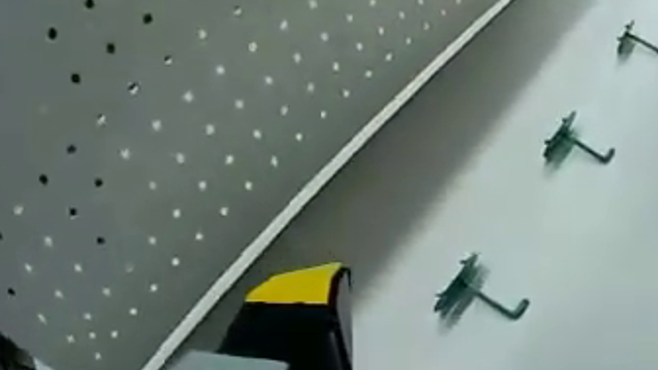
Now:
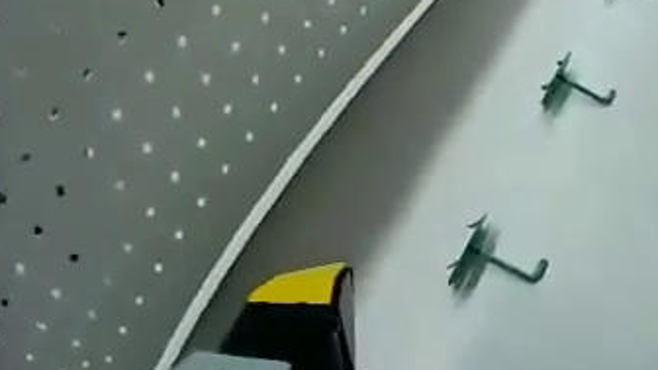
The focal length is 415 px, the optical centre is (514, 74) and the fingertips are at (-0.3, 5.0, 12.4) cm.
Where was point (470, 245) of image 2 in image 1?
[459, 278]
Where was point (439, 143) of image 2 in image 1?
[445, 186]
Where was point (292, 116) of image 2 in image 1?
[315, 147]
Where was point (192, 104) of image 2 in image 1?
[224, 125]
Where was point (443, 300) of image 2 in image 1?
[431, 327]
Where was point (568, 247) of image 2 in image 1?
[552, 290]
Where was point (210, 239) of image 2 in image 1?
[227, 245]
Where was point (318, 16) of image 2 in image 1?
[345, 60]
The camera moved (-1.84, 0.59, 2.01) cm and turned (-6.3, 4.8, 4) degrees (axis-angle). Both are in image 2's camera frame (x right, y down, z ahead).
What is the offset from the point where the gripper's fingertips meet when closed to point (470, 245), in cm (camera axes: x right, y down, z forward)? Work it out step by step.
Same point in image 1: (459, 278)
Lens distortion: large, but it has little effect on this depth
Without the rotation = (459, 278) rotated by (6.3, -4.8, -4) degrees = (439, 231)
Shift in x = 439 - 470 = -31 px
Pixels from centre = 439 - 514 = -75 px
Depth = (focal length × move right - pixels from centre × move ahead) / shift = (415 × (-1.84) - (-75) × 2.01) / (-31) = (-763.6 - (-150.75)) / (-31) = -612.85 / (-31) = 19.8 cm
Right of the camera ≈ -2.2 cm
Down from the camera ≈ 8.7 cm
Offset = (right, down, depth) - fingertips = (-2.2, 8.7, 19.8) - (-0.3, 5.0, 12.4) = (-1.9, 3.7, 7.4) cm
Between the fingers? no
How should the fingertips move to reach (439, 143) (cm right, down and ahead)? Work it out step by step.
Same point in image 1: (445, 186)
Lens distortion: small
Without the rotation = (445, 186) rotated by (6.3, -4.8, -4) degrees = (417, 145)
Shift in x = 417 - 439 = -22 px
Pixels from centre = 417 - 514 = -97 px
Depth = (focal length × move right - pixels from centre × move ahead) / shift = (415 × (-1.84) - (-97) × 2.01) / (-22) = (-763.6 - (-194.97)) / (-22) = -568.63 / (-22) = 25.8 cm
Right of the camera ≈ -4.8 cm
Down from the camera ≈ 4.4 cm
Offset = (right, down, depth) - fingertips = (-4.8, 4.4, 25.8) - (-0.3, 5.0, 12.4) = (-4.5, -0.6, 13.4) cm
Between the fingers? no
